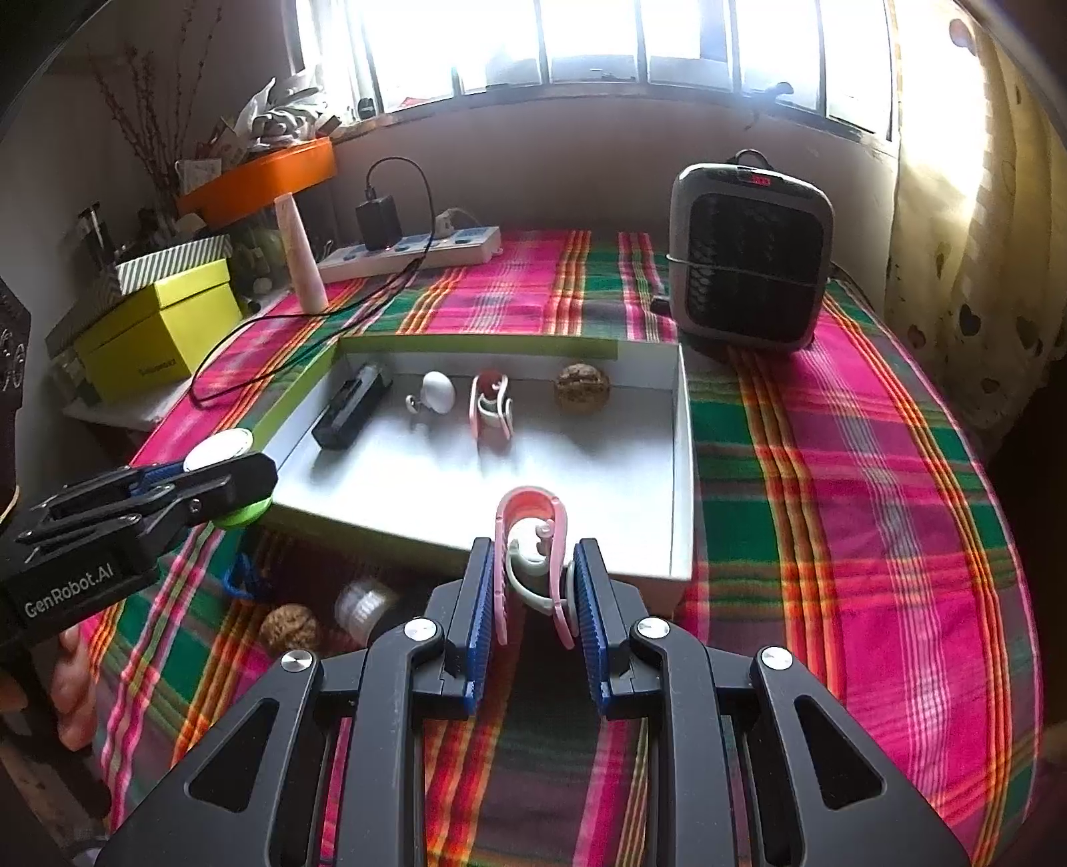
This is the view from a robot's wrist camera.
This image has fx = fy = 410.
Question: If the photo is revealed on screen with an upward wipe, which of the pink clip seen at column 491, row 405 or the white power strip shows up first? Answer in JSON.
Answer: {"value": "the pink clip"}

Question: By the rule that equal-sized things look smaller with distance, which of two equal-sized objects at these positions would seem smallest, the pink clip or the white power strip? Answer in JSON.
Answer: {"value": "the white power strip"}

